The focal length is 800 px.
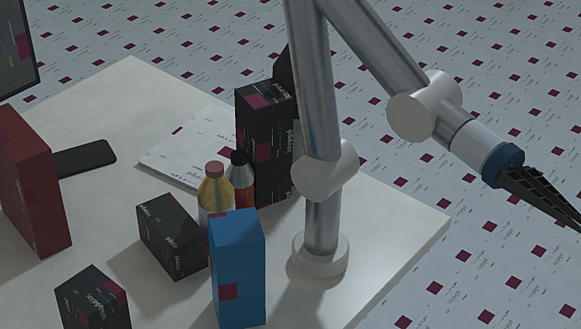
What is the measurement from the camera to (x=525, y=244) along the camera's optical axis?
252.6 centimetres

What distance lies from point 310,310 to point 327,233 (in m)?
0.12

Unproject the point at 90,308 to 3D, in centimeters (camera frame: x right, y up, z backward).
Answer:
(-27.5, -19.7, -109.2)

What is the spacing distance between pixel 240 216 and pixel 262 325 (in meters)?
0.19

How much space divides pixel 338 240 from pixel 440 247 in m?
1.27

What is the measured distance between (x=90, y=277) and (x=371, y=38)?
519mm

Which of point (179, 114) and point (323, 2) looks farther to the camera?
point (179, 114)

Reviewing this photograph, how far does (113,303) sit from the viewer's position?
43.71 inches

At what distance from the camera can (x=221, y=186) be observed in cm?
126.6

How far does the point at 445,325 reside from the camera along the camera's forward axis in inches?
89.24

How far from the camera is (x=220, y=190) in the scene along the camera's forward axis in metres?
1.27

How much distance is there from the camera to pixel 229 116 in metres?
1.64

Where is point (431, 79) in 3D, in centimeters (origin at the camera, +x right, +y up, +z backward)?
(19.1, 11.5, -107.7)

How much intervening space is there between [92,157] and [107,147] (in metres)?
0.04

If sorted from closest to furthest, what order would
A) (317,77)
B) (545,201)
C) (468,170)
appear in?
(545,201)
(317,77)
(468,170)

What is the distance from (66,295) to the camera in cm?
111.0

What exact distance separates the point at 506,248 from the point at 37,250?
1624 mm

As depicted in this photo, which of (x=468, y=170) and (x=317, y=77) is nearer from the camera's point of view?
(x=317, y=77)

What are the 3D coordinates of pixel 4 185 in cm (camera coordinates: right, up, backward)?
(-47.6, -3.5, -132.4)

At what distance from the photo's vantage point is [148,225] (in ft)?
4.29

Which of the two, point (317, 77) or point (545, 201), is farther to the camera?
point (317, 77)

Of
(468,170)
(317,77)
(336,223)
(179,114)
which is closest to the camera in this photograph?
(317,77)

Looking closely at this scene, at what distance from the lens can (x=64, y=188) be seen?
1.48m
